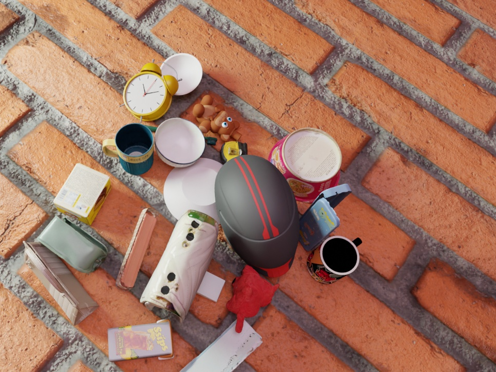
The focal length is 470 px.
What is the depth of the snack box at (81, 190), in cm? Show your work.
Endpoints: (92, 168), (68, 214)
Real size ≈ 11.4 cm
Apparent size = √((92 - 68)² + (214 - 168)²) = 52 px
Depth = focal length · real size / apparent size = 470 · 11.4 / 52 = 103.0 cm
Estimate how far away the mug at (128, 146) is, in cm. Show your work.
Endpoints: (134, 123), (134, 175)
Real size ≈ 11.7 cm
Apparent size = 175 - 123 = 52 px
Depth = focal length · real size / apparent size = 470 · 11.7 / 52 = 105.8 cm
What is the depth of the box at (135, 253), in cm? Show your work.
Endpoints: (151, 210), (122, 289)
Real size ≈ 18.1 cm
Apparent size = √((151 - 122)² + (289 - 210)²) = 84 px
Depth = focal length · real size / apparent size = 470 · 18.1 / 84 = 101.3 cm
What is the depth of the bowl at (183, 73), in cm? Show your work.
Endpoints: (172, 55), (193, 90)
Real size ≈ 10.2 cm
Apparent size = √((193 - 172)² + (90 - 55)²) = 41 px
Depth = focal length · real size / apparent size = 470 · 10.2 / 41 = 116.9 cm
